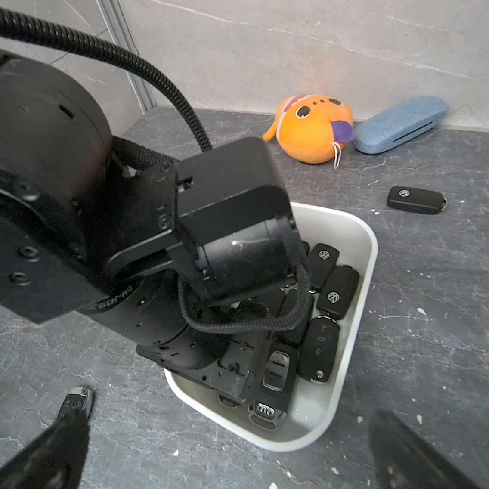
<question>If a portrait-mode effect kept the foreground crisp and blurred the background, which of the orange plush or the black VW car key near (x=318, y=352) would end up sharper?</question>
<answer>the black VW car key</answer>
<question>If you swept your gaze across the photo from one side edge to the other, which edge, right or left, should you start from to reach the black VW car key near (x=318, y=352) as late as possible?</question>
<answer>left</answer>
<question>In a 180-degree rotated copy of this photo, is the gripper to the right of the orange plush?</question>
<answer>yes</answer>
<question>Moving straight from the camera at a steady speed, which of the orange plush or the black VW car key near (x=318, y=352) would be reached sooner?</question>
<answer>the black VW car key</answer>
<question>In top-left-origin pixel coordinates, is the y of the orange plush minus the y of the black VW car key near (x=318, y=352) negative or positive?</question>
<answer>negative</answer>
